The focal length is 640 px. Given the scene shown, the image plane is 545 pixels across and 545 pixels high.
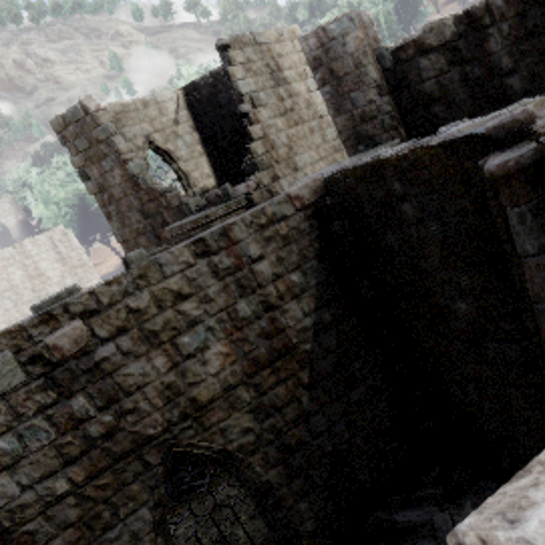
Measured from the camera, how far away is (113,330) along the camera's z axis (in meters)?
9.97

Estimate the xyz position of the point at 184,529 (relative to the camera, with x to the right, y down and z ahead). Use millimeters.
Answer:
(-2139, 6438, 15963)

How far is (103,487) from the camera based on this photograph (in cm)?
976

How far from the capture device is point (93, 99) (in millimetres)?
21726

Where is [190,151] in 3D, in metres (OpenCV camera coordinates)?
(-2.77, -4.29, 26.15)

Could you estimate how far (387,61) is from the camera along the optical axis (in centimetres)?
1394

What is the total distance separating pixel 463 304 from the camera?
996cm

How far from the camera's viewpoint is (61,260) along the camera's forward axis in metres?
46.9

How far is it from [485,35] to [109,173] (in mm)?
13079

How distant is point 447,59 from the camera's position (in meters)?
13.4

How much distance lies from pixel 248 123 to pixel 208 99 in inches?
242

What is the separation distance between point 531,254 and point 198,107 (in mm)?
20337

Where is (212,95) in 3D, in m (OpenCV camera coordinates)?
(-1.89, -6.27, 25.84)

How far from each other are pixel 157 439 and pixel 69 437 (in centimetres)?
125

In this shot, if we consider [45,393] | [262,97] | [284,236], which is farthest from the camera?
[262,97]

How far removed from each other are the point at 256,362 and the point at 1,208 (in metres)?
69.3

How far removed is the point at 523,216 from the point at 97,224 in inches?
2368

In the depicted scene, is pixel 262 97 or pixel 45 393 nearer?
pixel 45 393

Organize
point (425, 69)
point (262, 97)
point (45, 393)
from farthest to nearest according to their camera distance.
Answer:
point (262, 97), point (425, 69), point (45, 393)

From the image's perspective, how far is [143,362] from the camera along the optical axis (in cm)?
1009

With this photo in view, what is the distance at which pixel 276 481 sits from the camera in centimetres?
1104

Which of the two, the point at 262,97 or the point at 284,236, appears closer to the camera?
the point at 284,236
